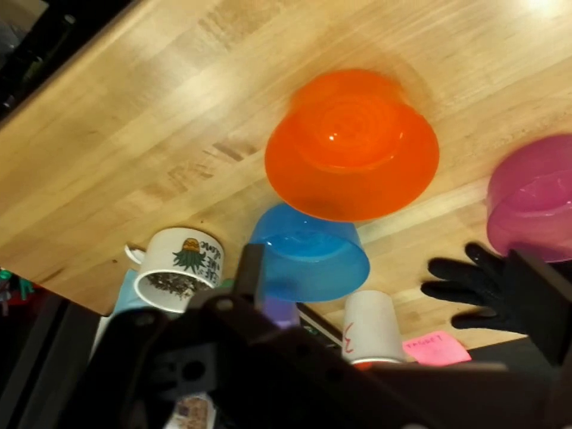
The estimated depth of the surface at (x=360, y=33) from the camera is 276 mm.
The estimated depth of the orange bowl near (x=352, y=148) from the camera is 345 mm.
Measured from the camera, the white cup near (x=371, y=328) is 474 mm away.
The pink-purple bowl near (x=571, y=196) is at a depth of 367 mm.
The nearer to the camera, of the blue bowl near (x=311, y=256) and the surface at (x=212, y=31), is the surface at (x=212, y=31).
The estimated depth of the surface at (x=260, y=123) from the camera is 336 mm.
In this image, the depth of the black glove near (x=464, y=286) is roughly 478 mm.
